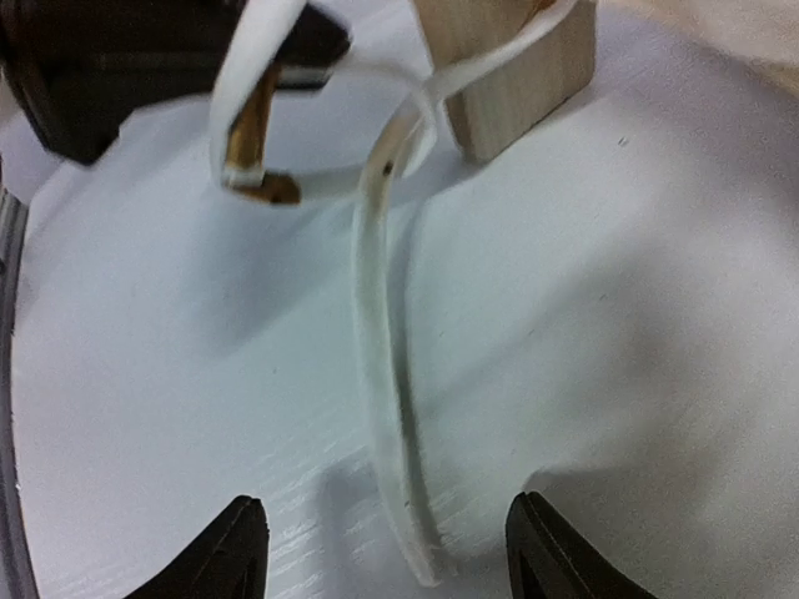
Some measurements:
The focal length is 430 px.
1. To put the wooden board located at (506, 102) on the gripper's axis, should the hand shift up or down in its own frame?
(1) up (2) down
1
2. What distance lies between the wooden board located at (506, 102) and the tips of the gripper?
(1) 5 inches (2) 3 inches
1
